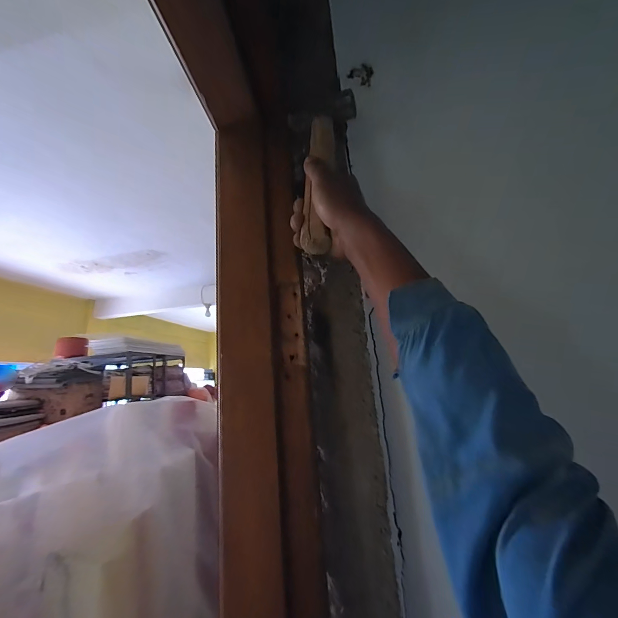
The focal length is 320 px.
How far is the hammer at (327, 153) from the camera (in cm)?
41.6
